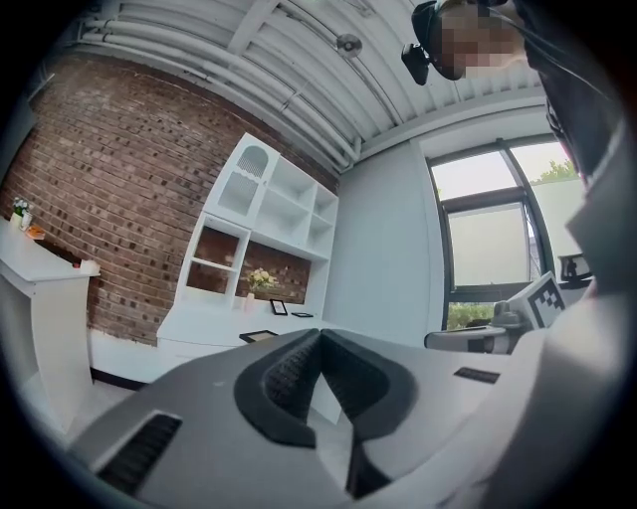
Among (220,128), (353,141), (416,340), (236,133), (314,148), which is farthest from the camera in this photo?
(353,141)

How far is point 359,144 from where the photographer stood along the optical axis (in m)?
1.607

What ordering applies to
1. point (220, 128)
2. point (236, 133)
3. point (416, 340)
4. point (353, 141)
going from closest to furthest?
point (416, 340) < point (220, 128) < point (236, 133) < point (353, 141)

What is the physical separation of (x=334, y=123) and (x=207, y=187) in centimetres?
160.1

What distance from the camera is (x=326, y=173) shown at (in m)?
1.850

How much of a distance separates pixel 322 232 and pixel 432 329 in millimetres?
1174

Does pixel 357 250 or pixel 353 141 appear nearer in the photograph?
pixel 357 250

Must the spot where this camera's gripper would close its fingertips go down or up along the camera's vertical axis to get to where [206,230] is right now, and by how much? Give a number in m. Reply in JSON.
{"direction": "up", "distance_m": 0.212}

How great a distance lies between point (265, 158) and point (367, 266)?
3.910 feet

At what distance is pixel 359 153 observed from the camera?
1.566 metres

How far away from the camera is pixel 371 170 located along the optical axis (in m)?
1.635

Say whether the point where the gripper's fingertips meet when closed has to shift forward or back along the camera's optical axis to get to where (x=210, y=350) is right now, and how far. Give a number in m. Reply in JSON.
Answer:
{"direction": "forward", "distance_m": 0.213}

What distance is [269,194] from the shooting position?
98.6 centimetres

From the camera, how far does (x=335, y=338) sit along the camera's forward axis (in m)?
0.095

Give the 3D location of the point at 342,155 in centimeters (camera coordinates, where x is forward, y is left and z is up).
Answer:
(170.3, -31.6, 124.6)

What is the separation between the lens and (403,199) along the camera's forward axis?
4.073 feet

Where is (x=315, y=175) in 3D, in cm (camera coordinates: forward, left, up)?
(168.5, 3.7, 93.6)

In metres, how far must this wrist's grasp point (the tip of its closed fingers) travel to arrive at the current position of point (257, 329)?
0.637

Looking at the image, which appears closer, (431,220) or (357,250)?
(431,220)

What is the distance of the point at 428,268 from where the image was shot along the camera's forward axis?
0.945 metres

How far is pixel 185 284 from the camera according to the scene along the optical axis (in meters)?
0.680

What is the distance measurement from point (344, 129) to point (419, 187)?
47.10 inches

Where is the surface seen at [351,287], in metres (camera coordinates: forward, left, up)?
(1.353, -0.313, -0.322)

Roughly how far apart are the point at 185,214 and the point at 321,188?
3.578 ft

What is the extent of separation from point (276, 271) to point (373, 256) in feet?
2.833

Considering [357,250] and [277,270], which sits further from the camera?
[357,250]

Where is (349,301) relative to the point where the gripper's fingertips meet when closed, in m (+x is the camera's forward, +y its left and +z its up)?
(1.210, -0.282, -0.392)
